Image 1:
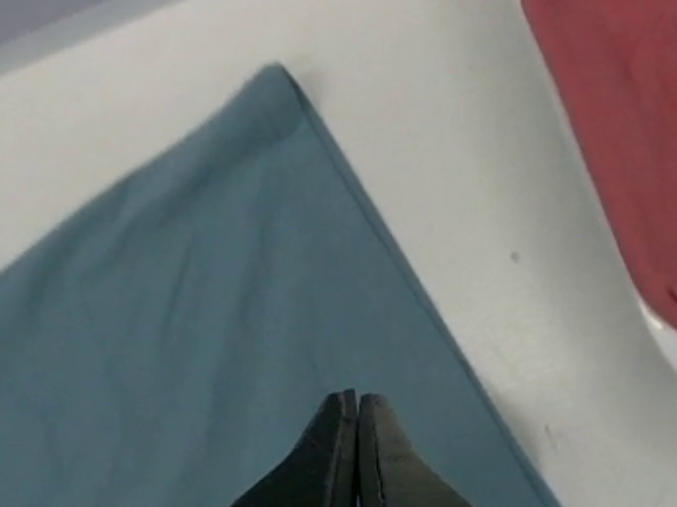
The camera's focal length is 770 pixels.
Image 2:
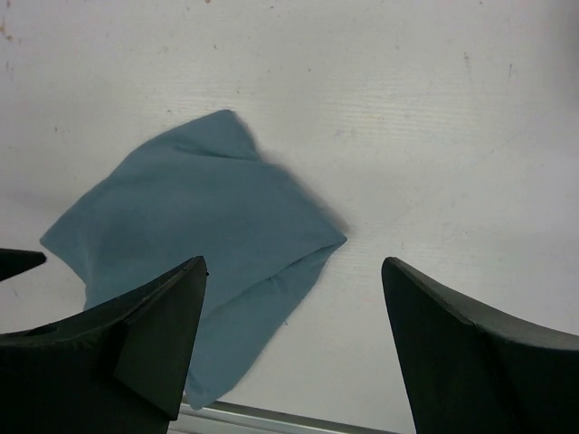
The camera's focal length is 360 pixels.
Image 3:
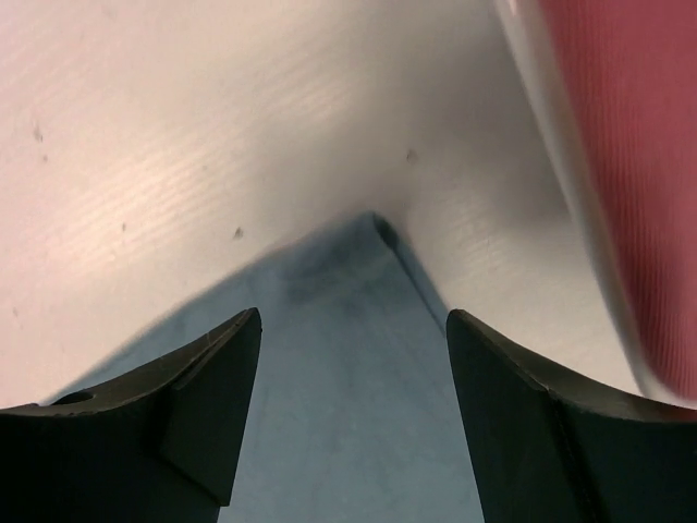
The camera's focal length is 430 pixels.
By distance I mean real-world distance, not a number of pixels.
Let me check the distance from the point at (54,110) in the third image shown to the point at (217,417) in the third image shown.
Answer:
It's about 0.137 metres.
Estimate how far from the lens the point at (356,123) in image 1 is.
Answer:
It's roughly 0.390 metres from the lens.
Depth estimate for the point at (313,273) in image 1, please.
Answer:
It's roughly 0.377 metres from the lens.
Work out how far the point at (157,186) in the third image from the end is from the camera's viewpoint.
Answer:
About 0.400 metres.
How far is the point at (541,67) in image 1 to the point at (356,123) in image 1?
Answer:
0.118 metres
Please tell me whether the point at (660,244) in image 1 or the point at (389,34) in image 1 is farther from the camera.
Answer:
I think the point at (389,34) in image 1.
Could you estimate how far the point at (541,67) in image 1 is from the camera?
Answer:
Somewhere near 0.294 metres.
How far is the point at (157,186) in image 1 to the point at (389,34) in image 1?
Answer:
roughly 0.141 metres
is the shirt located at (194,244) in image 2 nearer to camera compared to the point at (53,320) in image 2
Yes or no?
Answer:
yes
